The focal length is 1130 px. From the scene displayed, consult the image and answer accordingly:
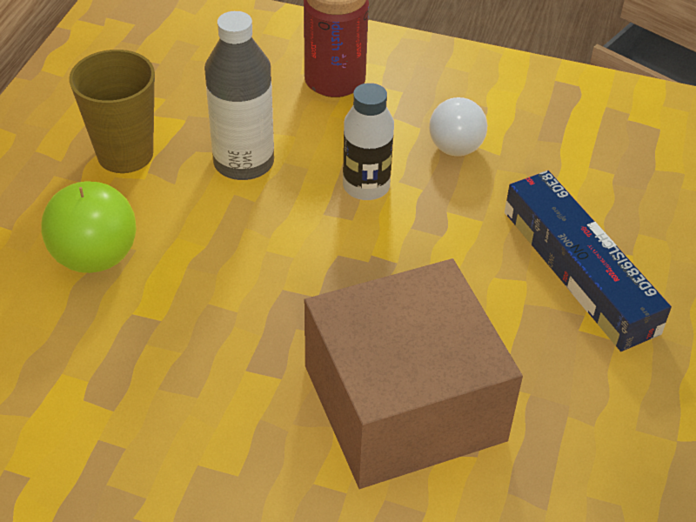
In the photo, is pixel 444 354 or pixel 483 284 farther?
pixel 483 284

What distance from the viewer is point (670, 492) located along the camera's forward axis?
0.864 metres

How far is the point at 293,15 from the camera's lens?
4.161ft

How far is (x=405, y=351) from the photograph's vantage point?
0.839 metres

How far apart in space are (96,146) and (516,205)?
0.399 meters

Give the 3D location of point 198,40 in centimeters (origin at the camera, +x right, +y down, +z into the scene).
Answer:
(-16.3, -24.1, 123.4)

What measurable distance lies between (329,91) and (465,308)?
37.6cm

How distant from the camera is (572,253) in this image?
0.977 meters

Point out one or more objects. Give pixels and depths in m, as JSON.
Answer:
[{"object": "box", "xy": [586, 261], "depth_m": 0.972}, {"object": "cup", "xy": [120, 119], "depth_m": 1.030}]

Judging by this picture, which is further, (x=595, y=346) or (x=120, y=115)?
(x=120, y=115)

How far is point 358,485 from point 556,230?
0.299 m

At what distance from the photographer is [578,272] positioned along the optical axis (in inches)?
38.39

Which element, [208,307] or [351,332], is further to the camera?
[208,307]

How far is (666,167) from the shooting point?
1.111 metres

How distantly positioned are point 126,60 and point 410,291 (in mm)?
383

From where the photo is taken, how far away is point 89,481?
0.861 m

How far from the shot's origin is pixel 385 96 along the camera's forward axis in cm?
100.4

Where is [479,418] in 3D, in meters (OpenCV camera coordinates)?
(0.099, 0.118, 0.849)
